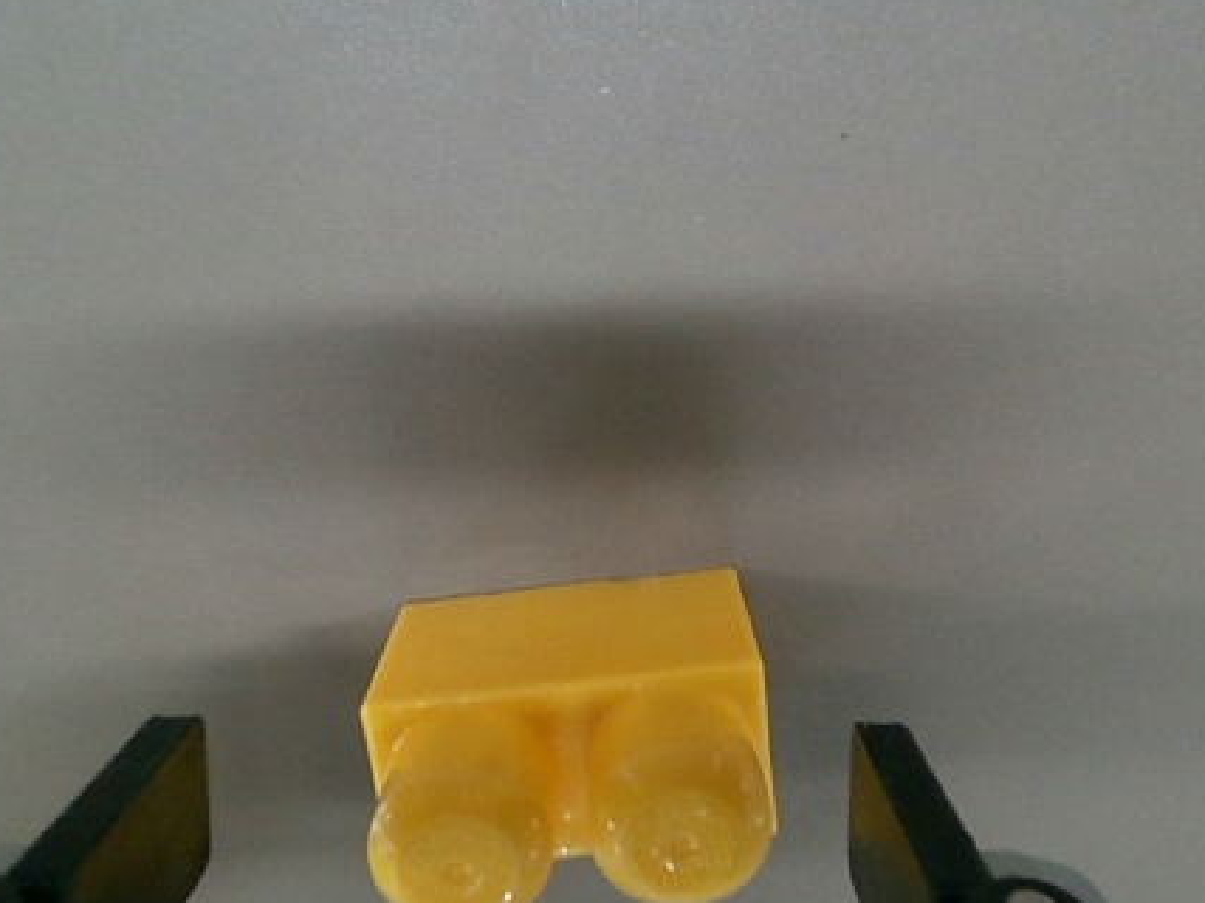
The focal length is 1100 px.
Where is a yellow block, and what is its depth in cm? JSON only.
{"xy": [546, 723], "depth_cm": 16.7}
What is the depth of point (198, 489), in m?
0.195
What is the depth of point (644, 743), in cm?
15.8
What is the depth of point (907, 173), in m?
0.185
